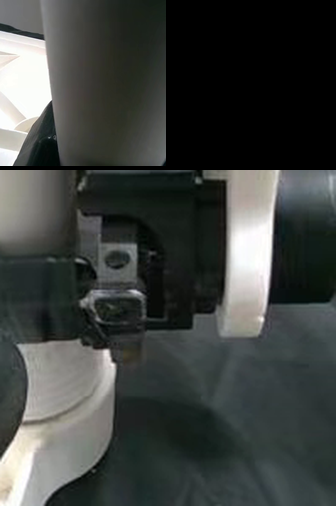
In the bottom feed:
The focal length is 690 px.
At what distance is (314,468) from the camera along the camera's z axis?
0.261 m

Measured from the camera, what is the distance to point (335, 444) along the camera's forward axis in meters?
0.269

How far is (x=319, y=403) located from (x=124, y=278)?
15.1 centimetres

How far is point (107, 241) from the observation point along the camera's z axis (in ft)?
0.519

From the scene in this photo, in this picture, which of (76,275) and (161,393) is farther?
(161,393)

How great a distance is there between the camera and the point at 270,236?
0.522ft

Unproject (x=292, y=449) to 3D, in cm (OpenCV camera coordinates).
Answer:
(4.9, 4.3, 26.8)

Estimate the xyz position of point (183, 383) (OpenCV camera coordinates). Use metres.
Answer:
(0.007, 0.019, 0.293)

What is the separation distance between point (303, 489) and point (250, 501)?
0.80 inches

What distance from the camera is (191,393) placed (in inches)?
11.34

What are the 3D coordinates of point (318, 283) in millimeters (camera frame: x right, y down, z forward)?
(40, -15, 183)

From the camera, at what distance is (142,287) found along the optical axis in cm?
16.2

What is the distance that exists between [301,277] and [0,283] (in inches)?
3.06

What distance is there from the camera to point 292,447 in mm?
268

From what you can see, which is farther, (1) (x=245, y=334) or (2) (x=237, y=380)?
(2) (x=237, y=380)

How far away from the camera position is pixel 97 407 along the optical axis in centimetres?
23.2

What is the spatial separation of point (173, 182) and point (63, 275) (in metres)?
0.036

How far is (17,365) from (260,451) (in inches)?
7.18

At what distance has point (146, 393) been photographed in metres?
0.288

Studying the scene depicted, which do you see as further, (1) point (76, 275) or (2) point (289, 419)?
(2) point (289, 419)

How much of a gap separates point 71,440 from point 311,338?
12.9 cm
